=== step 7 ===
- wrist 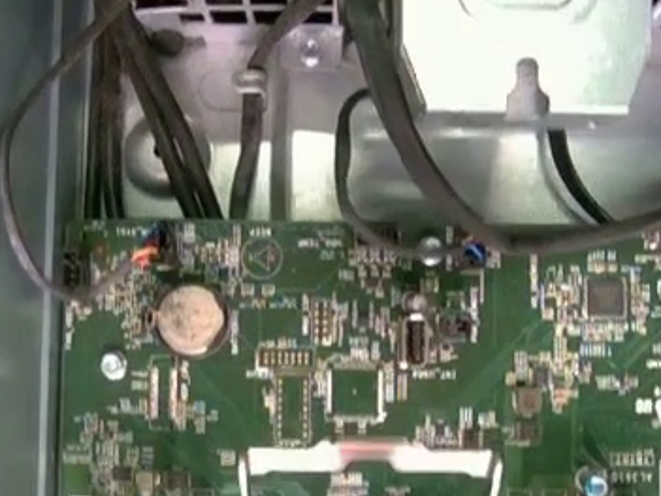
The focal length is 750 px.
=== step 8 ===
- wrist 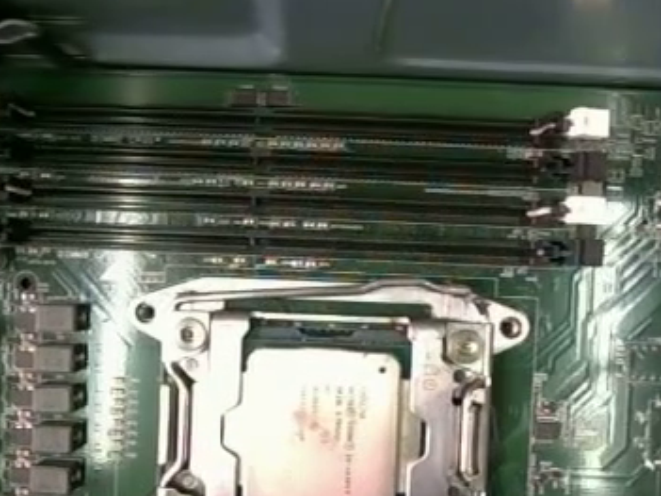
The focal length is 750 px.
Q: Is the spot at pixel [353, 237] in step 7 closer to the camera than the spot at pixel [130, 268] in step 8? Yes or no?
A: No
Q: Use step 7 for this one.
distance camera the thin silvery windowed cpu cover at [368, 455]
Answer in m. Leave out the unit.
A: 0.216
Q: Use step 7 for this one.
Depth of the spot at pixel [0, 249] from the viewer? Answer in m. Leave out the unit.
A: 0.189
